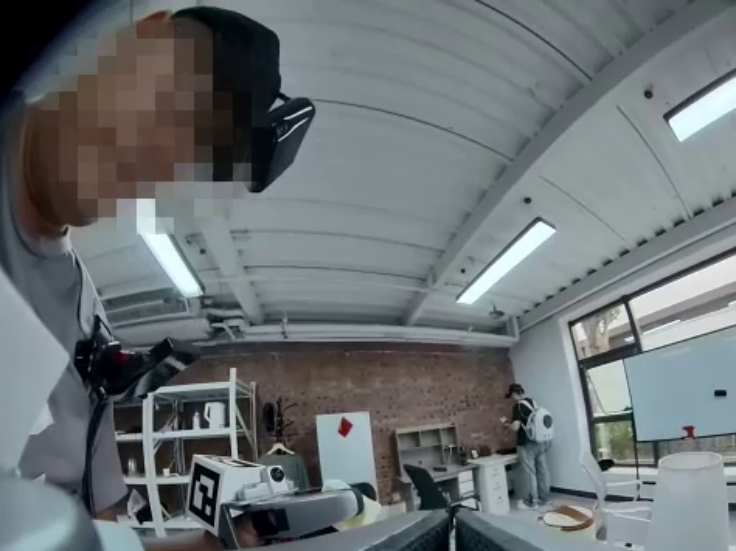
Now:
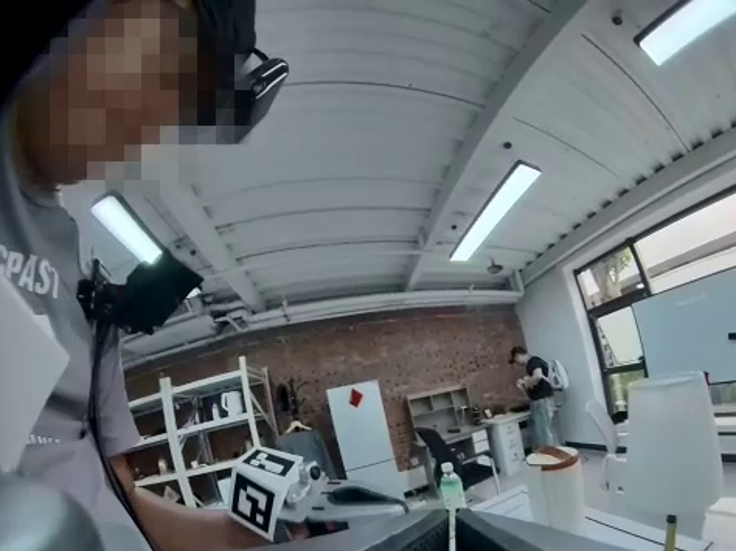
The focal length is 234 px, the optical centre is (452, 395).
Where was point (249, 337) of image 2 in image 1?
[242, 348]
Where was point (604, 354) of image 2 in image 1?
[592, 403]
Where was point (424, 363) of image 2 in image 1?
[416, 398]
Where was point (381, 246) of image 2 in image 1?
[389, 278]
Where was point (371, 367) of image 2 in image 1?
[363, 396]
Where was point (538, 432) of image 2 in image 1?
[523, 475]
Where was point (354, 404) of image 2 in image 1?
[343, 433]
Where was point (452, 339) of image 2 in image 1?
[446, 376]
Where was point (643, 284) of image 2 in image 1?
[633, 339]
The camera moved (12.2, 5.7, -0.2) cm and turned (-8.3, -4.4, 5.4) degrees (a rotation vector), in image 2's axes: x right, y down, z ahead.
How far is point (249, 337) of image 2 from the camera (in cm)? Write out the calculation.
Same point in image 1: (242, 348)
Lens distortion: too large to triangulate
Estimated depth ≈ 239.2 cm
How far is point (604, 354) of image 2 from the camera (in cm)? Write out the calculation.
Same point in image 1: (592, 403)
Lens distortion: too large to triangulate
Estimated depth ≈ 293.0 cm
